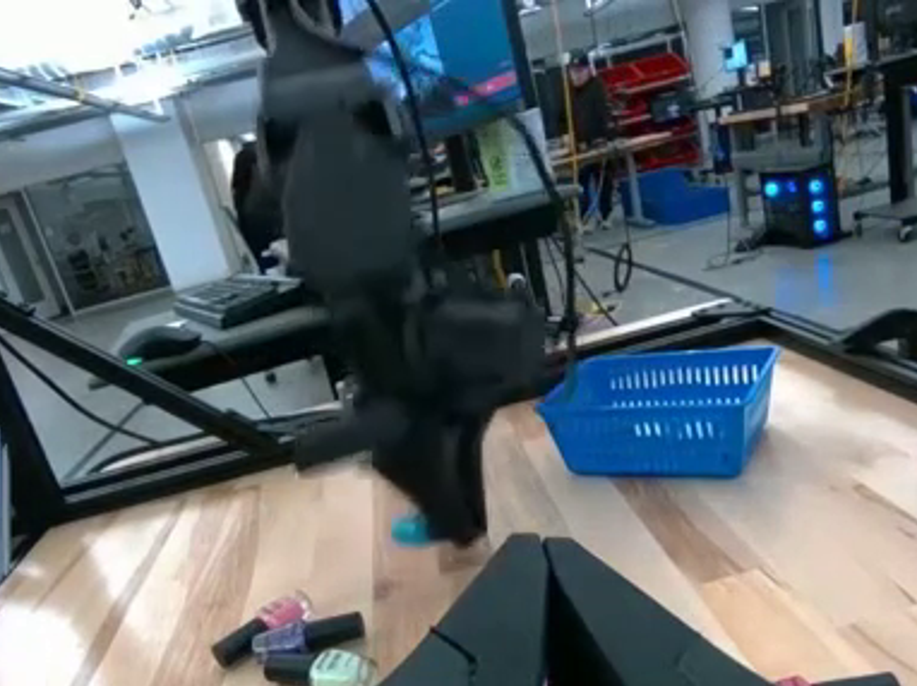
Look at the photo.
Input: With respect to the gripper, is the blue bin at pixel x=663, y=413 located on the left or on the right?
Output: right
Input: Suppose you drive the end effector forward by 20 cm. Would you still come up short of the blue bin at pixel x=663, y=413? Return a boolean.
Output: true
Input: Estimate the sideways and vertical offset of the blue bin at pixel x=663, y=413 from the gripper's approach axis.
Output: right: 11.6 cm, down: 11.3 cm
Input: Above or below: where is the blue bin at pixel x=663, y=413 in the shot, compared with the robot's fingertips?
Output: above
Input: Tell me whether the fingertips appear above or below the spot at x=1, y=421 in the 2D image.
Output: below
